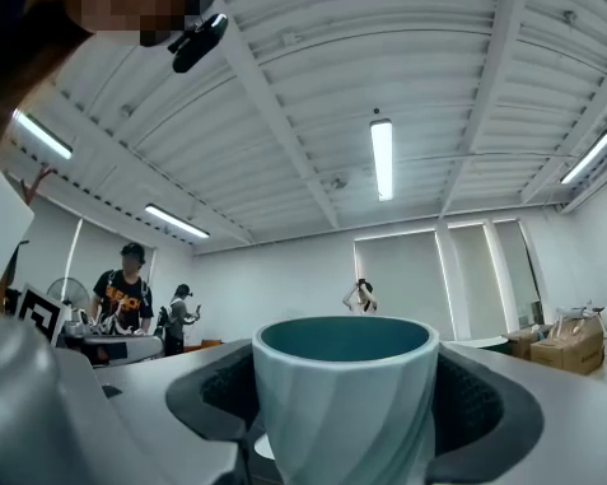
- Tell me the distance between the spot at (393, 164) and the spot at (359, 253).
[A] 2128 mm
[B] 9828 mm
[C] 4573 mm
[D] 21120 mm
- A
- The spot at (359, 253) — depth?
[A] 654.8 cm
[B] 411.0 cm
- B
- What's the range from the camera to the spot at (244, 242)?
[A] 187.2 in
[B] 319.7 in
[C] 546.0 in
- A
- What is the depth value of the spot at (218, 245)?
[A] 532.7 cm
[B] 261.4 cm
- A
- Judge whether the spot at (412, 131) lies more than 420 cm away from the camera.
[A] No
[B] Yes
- A
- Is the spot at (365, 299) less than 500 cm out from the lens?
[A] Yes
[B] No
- A
